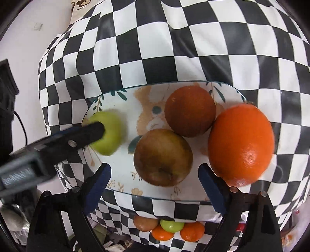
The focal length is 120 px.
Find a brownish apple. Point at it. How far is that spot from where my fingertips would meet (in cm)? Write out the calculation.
Where the fingertips would meet: at (154, 164), depth ≈ 12.9 cm
Brownish apple: at (163, 157), depth ≈ 11.1 cm
Ahead = object depth - fingertip depth = 11.1 - 12.9 = -1.8 cm
Right of the fingertips ≈ 0.8 cm
Down from the fingertips ≈ -1.2 cm
Total distance = √(ahead² + right² + down²) = √((-1.8)² + 0.8² + (-1.2)²) = 2.3 cm
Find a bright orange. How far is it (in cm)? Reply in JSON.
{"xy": [241, 143], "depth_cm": 7.9}
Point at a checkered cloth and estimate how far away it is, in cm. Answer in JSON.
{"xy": [155, 48], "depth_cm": 11.2}
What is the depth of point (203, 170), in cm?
9.8
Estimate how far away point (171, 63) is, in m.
0.120
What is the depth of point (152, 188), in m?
0.169
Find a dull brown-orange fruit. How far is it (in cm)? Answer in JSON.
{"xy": [191, 111], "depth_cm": 10.2}
